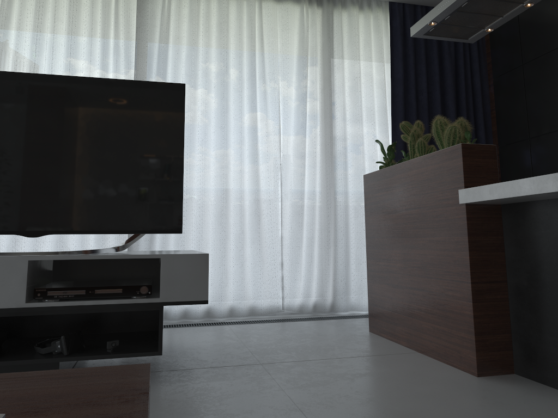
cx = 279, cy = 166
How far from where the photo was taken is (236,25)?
3.82 m

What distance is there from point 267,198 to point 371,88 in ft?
4.20

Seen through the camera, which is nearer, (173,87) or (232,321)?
(173,87)

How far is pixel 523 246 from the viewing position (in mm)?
1959

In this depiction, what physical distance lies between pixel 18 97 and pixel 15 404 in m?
1.75

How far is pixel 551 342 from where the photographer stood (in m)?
1.81

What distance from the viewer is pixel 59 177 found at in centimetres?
207

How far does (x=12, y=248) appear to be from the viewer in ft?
10.4

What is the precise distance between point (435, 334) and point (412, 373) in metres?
0.30

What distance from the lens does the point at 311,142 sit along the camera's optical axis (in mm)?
3815

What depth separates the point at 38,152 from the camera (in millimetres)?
2068

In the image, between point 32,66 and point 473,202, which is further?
point 32,66

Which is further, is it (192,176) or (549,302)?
(192,176)

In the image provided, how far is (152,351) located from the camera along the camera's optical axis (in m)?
1.88

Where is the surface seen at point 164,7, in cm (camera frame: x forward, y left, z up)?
(363, 87, 120)

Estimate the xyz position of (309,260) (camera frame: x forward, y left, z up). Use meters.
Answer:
(3.65, -0.23, -0.72)

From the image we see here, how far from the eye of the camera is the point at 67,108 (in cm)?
213

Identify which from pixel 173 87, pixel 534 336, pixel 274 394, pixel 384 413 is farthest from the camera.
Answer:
pixel 173 87

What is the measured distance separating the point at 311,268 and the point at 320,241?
0.22 m

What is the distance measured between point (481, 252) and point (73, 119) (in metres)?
1.86

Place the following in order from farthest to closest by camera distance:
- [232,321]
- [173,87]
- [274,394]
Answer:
[232,321] > [173,87] > [274,394]

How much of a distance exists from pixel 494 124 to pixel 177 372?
335 cm

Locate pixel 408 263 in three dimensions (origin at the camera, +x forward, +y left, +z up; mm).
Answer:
(2493, -673, -506)
